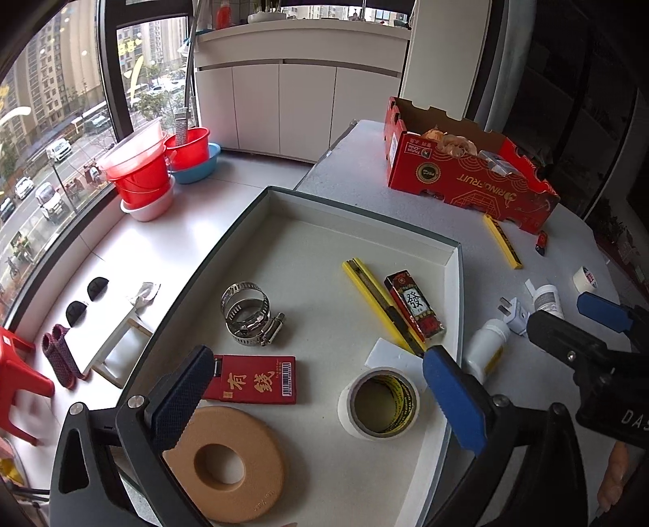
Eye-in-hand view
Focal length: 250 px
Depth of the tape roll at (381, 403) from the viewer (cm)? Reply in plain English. The tape roll at (381, 403) has a depth from the camera of 15.6 centimetres.
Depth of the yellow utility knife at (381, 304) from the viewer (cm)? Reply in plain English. The yellow utility knife at (381, 304) has a depth from the camera of 19.6 centimetres.
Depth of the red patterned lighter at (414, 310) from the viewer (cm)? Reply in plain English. The red patterned lighter at (414, 310) has a depth from the camera of 19.2 centimetres.
